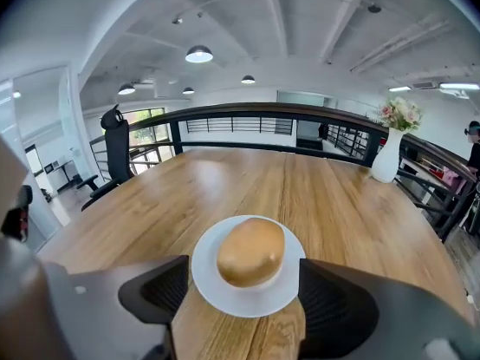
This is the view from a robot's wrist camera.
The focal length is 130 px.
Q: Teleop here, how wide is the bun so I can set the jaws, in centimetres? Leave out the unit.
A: 6.6
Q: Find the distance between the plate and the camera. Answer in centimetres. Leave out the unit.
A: 11.8
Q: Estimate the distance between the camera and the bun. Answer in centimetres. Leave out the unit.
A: 12.4
